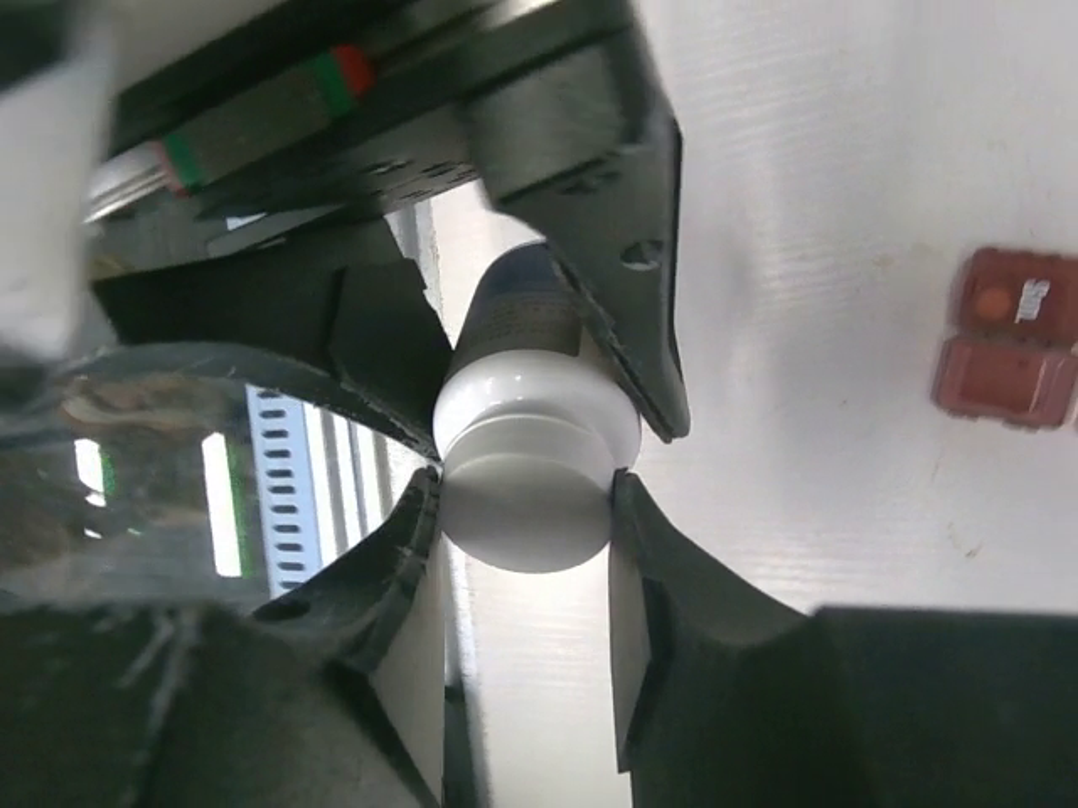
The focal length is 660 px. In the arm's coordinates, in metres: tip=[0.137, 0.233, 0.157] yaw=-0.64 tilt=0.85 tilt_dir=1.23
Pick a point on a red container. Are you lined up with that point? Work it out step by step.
Red container: at (1019, 386)
Spot straight below the gripper: (535, 486)
Gap right in the image: about 0.130 m
Gap up in the image: about 0.020 m
Image right, in the arm's axes = (cos(yaw), sin(yaw)) = (cos(-0.64), sin(-0.64)) = (0.802, -0.597)
Image up, in the arm's axes = (-sin(yaw), cos(yaw)) = (0.597, 0.802)
Move = gap right * image right + gap up * image up = 0.130 * (0.802, -0.597) + 0.020 * (0.597, 0.802) = (0.116, -0.062) m
Target = tip + move = (0.137, 0.233) + (0.116, -0.062) = (0.253, 0.171) m
Length of the move = sqrt(0.116^2 + (-0.062)^2) = 0.132 m
Lined up (within 0.02 m)? 0.132 >= 0.02, so no
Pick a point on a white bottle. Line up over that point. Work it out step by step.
White bottle: at (536, 425)
Spot straight below the gripper: (535, 486)
Gap right in the image: about 0.004 m
Gap up in the image: about 0.016 m
Image right, in the arm's axes = (cos(yaw), sin(yaw)) = (cos(-0.64), sin(-0.64)) = (0.802, -0.597)
Image up, in the arm's axes = (-sin(yaw), cos(yaw)) = (0.597, 0.802)
Move = gap right * image right + gap up * image up = 0.004 * (0.802, -0.597) + 0.016 * (0.597, 0.802) = (0.013, 0.010) m
Target = tip + move = (0.137, 0.233) + (0.013, 0.010) = (0.150, 0.243) m
Length of the move = sqrt(0.013^2 + 0.010^2) = 0.016 m
Lined up before the move (within 0.02 m)? 0.016 < 0.02, so yes
